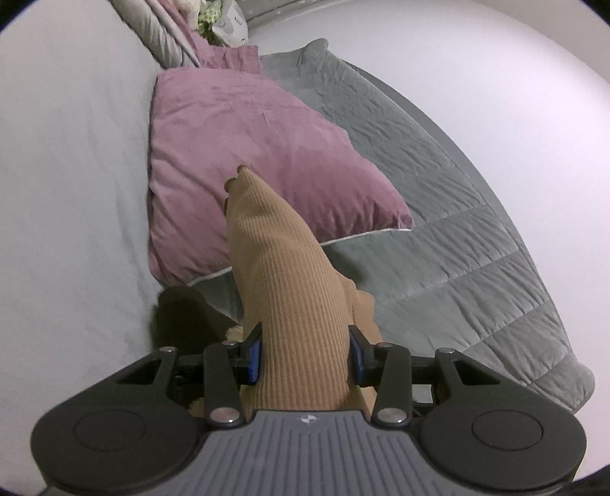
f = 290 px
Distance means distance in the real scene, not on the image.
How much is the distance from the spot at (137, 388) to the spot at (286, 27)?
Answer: 233.0cm
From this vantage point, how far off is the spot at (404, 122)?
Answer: 75.7cm
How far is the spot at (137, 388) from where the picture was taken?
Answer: 6.3cm
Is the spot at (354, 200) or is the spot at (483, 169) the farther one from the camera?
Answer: the spot at (483, 169)
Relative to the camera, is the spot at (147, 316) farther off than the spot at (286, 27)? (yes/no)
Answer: no
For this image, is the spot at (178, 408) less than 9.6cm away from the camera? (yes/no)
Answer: yes
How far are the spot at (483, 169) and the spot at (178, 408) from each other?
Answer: 100.9cm
